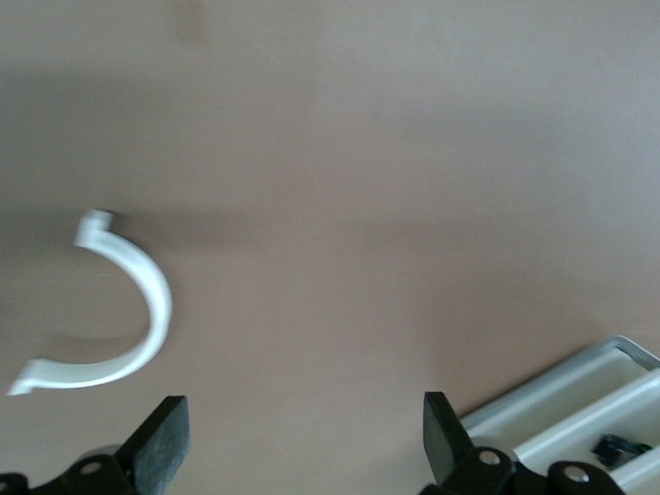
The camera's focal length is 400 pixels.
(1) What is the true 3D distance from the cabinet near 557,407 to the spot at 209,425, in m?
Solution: about 0.455 meters
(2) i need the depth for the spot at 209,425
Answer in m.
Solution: about 0.466 meters
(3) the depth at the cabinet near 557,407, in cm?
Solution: about 53.8 centimeters
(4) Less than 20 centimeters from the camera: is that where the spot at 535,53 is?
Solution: no
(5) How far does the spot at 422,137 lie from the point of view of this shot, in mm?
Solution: about 371 millimeters
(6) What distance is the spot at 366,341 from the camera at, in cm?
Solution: about 46.3 centimeters
